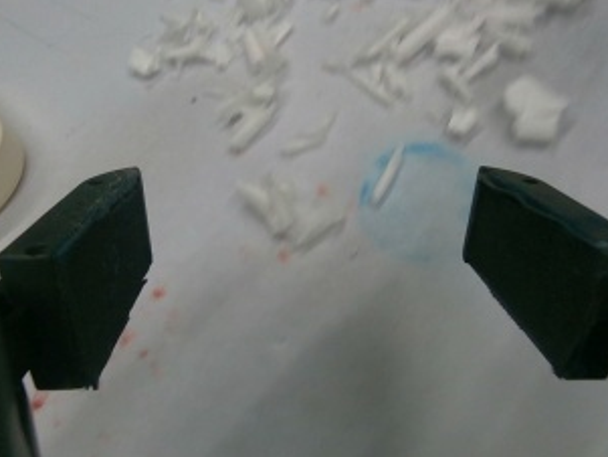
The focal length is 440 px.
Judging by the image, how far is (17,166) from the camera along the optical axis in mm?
189

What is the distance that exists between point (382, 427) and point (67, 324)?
0.09 m

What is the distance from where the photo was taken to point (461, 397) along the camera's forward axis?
12.0cm

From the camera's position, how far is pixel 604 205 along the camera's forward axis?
0.14 meters

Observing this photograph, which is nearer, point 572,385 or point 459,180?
point 572,385

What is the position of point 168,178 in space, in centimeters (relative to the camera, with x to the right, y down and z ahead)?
(-5.6, -2.0, 17.9)

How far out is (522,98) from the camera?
0.545 feet

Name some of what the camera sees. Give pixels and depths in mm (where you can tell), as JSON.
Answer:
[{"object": "scraps", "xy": [362, 49], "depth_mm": 200}, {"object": "faint blue ring", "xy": [417, 197]}]

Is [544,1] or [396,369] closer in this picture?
[396,369]

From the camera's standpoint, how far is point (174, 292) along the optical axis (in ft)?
0.49

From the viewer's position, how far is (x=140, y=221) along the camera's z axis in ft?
0.33

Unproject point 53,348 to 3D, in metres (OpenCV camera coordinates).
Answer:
(-0.042, 0.020, 0.072)

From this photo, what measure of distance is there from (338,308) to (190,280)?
53mm

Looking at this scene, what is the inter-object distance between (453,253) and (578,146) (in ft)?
0.20

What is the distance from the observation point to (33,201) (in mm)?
186

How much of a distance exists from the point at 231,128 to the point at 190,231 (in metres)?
0.05

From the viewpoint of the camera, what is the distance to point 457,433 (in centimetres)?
11.6

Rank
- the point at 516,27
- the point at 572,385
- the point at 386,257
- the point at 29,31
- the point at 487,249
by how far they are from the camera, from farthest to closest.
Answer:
the point at 29,31 → the point at 516,27 → the point at 386,257 → the point at 572,385 → the point at 487,249
